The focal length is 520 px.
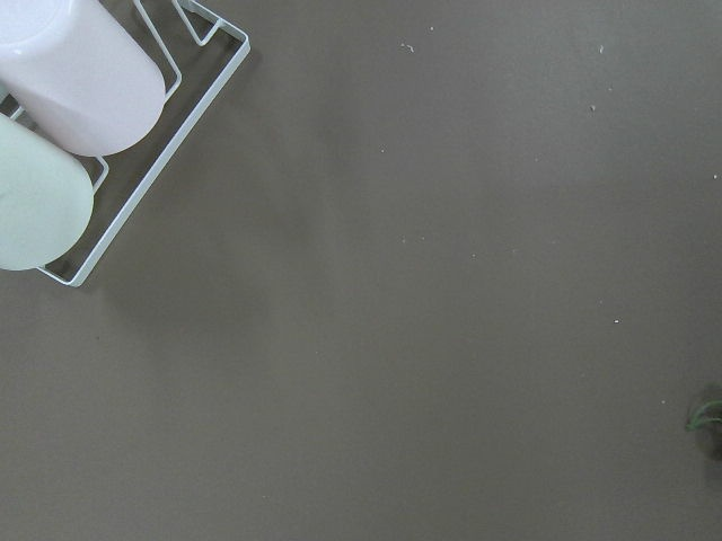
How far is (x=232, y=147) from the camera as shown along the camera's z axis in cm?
39.7

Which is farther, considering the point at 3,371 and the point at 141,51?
the point at 3,371

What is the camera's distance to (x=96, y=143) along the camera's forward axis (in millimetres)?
293

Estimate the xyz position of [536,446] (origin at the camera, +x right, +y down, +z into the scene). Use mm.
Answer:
(128, 127, 385)

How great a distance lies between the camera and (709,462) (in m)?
0.40

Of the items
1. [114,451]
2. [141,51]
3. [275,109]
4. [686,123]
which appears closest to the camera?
[141,51]

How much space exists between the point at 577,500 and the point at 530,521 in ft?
0.12

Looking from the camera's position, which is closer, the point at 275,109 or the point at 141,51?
the point at 141,51

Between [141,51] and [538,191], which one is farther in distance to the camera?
[538,191]

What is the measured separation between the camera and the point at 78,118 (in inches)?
10.81

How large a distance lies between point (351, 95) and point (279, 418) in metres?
0.25

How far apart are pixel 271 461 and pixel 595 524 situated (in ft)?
0.78

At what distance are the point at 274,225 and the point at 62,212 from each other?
0.479ft

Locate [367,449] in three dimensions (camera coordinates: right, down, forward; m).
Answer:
(0.004, 0.125, 0.373)

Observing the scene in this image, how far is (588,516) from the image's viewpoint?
0.38m

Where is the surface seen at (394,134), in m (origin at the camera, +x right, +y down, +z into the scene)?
(0.026, -0.109, 0.411)

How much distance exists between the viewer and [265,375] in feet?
1.23

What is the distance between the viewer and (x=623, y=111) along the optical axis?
43.4 centimetres

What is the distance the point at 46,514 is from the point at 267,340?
0.601ft

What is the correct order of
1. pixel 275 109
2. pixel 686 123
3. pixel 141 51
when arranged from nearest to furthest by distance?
pixel 141 51
pixel 275 109
pixel 686 123

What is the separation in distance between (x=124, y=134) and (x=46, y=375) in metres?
0.18

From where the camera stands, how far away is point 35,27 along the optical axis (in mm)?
235

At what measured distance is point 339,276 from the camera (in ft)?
1.28
